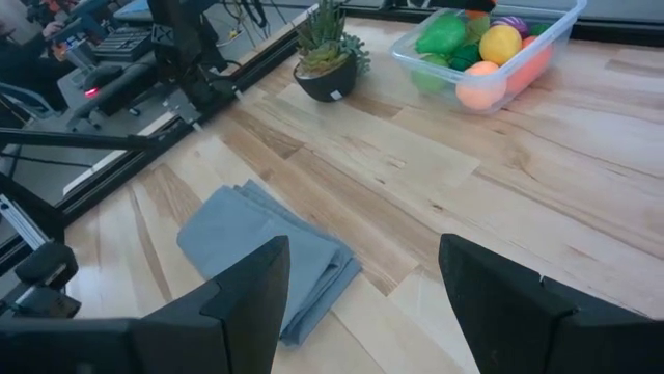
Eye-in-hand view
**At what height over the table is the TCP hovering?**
~19.7cm.

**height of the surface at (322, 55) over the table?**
~7.6cm.

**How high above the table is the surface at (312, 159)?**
~0.0cm.

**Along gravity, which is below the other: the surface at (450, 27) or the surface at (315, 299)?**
The surface at (315, 299).

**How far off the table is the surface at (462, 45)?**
~4.6cm.

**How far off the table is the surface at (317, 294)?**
~1.8cm.

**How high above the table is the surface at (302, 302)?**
~3.1cm.

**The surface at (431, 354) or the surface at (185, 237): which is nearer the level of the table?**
The surface at (431, 354).

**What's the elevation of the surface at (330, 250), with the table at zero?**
~3.6cm.

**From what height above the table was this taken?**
~28.7cm.

